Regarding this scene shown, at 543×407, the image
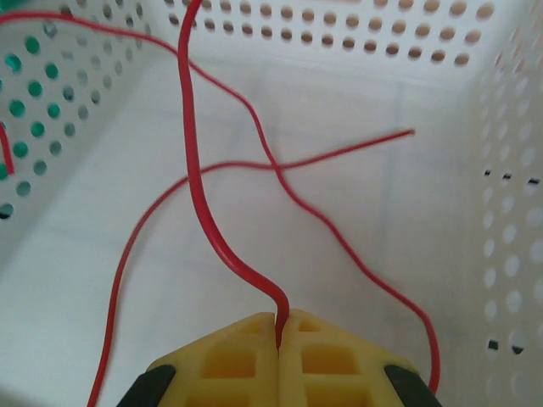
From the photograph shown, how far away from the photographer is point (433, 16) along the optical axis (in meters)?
0.20

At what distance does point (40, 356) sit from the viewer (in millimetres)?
154

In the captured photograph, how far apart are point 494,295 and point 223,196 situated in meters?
0.14

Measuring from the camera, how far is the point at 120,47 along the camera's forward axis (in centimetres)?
22.7

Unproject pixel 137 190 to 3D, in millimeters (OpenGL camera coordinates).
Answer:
(-80, 10, -199)

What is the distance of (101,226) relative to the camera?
188 millimetres

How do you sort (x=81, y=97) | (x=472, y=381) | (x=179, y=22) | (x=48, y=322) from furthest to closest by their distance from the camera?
(x=179, y=22) > (x=81, y=97) > (x=48, y=322) > (x=472, y=381)

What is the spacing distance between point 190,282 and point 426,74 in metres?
0.20

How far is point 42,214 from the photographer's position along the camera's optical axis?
19.2cm

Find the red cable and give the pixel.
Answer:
[188, 145]

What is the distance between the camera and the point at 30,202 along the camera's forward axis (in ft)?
0.61

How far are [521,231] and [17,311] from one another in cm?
23.4

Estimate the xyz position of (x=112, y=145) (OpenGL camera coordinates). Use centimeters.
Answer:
(-10.4, 4.0, -21.8)

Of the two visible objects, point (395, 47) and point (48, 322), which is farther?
point (395, 47)

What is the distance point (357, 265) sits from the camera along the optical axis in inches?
6.68

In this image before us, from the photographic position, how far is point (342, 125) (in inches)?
8.56

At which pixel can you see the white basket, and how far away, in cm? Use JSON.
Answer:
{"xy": [382, 51], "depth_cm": 22.4}

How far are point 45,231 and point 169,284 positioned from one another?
0.269ft

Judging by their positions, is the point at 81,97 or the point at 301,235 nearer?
the point at 301,235
